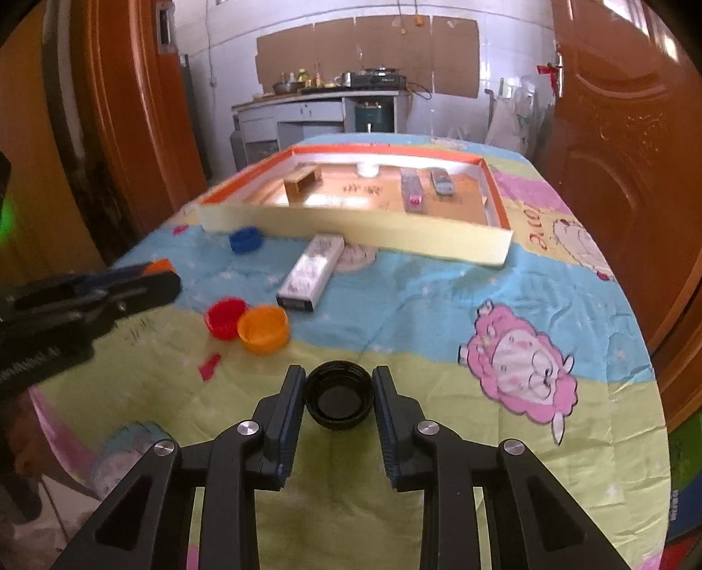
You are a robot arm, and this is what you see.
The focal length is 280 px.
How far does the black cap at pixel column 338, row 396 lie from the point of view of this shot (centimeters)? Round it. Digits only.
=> 12
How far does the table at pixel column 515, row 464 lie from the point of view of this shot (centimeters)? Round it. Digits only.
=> 6
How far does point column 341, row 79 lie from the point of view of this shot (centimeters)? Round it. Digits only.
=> 175
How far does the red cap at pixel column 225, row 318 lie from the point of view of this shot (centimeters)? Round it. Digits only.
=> 17
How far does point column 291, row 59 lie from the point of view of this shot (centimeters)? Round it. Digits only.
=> 176
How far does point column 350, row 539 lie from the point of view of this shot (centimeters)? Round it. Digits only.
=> 8
